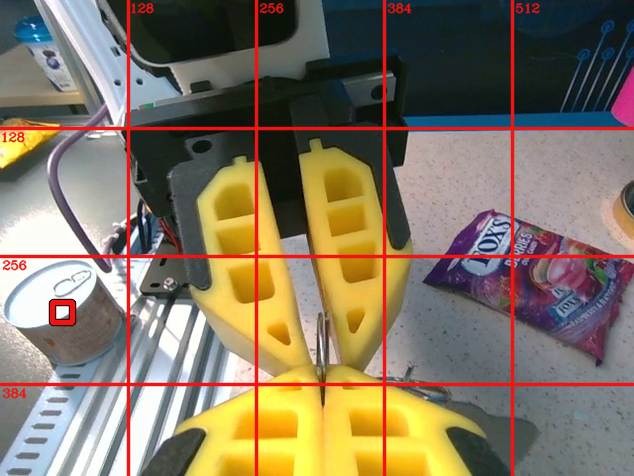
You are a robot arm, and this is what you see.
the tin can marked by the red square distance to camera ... 12in.
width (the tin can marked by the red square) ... 4in.
